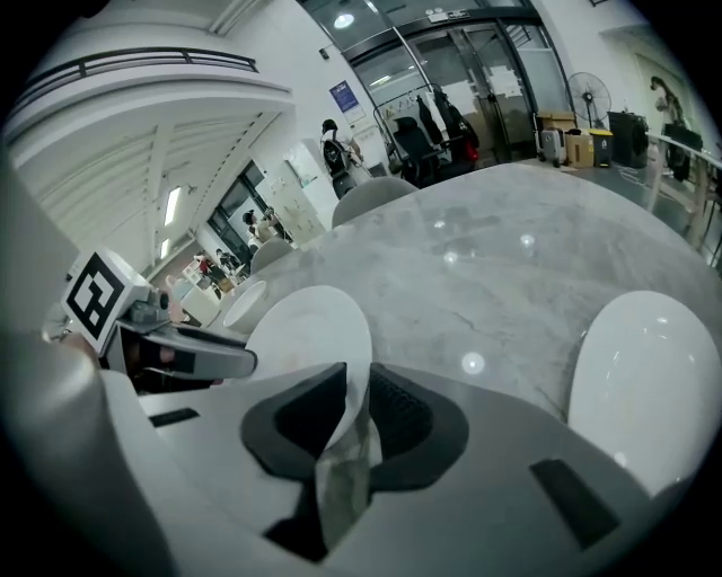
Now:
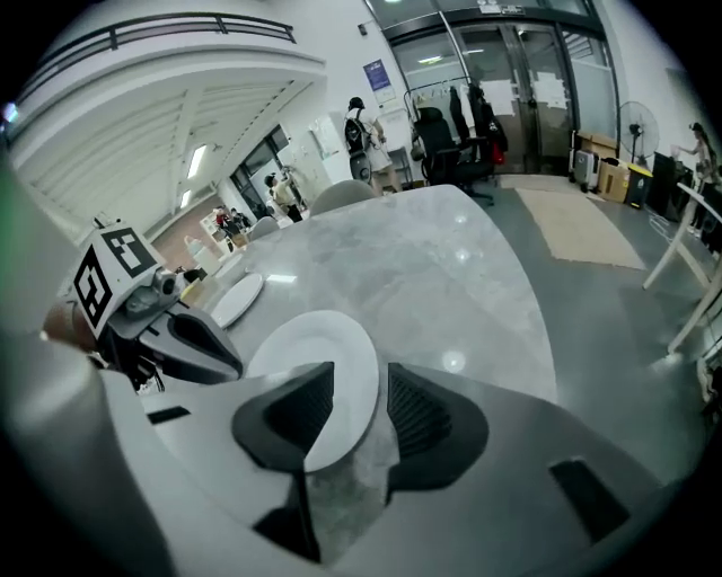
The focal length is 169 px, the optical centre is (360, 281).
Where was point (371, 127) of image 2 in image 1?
[349, 146]
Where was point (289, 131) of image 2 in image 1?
[263, 165]
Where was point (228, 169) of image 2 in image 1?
[205, 213]
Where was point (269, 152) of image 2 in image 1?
[244, 191]
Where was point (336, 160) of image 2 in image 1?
[316, 186]
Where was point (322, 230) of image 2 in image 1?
[390, 225]
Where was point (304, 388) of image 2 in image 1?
on the gripper
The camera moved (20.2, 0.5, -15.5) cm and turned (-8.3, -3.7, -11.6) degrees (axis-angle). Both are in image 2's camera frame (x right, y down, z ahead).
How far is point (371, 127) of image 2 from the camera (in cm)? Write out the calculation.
Same point in image 1: (349, 146)
Lens distortion: too large to triangulate
Depth ≈ 168.9 cm
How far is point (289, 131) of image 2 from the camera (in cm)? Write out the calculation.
Same point in image 1: (263, 165)
Lens distortion: too large to triangulate
Depth ≈ 257.6 cm
